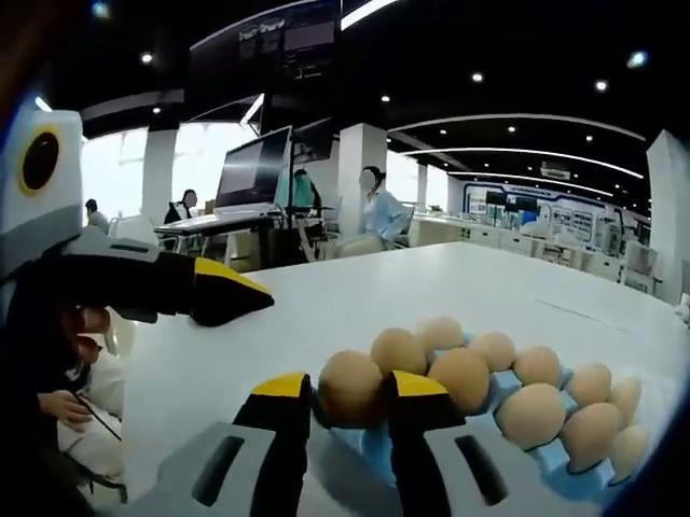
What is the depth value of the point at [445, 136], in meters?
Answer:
4.402 meters.
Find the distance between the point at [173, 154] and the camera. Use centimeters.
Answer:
296.2 centimeters.
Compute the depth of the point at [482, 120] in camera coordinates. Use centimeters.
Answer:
315.5 centimeters.
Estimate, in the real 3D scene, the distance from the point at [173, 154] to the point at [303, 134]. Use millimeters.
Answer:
3438 millimeters.
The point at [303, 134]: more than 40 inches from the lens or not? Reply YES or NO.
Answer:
YES.
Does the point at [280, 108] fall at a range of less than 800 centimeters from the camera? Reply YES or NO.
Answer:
YES.
